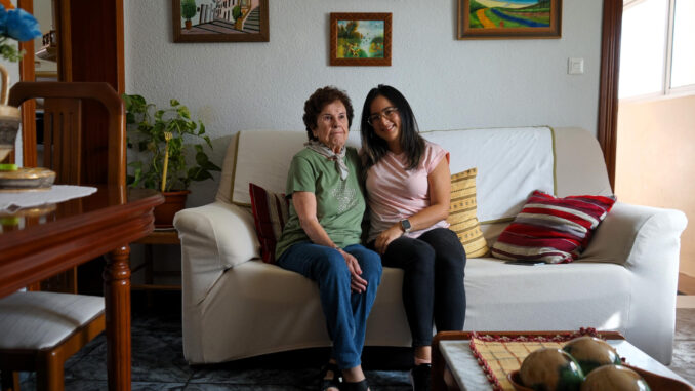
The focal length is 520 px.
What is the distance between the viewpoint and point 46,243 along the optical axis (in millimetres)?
770

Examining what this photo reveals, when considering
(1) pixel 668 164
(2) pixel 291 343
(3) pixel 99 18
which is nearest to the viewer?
(2) pixel 291 343

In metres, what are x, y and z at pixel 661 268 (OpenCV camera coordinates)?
(1.16, 0.27, 1.93)

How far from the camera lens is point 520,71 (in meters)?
2.75

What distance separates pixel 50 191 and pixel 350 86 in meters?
1.83

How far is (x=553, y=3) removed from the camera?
8.87 ft

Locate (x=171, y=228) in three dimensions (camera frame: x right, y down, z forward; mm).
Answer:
(-830, 155, 2459)

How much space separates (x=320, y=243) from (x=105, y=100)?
0.86 metres

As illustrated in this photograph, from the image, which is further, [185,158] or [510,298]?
[185,158]

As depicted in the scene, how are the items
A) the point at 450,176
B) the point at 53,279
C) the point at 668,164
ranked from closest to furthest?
the point at 53,279, the point at 450,176, the point at 668,164

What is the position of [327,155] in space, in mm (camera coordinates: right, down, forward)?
(-78, -157, 2045)

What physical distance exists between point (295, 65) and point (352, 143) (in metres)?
0.62

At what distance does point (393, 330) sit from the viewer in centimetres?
187

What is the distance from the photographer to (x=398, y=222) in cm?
206

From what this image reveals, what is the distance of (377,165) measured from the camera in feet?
7.13

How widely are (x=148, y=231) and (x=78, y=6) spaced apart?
2047mm

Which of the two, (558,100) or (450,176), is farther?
(558,100)

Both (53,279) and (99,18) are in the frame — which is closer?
(53,279)

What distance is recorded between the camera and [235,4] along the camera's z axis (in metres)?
2.70

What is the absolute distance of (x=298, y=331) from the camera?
186 centimetres

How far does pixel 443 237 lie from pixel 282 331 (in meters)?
0.69

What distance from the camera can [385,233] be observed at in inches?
79.0

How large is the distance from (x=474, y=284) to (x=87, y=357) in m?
1.51
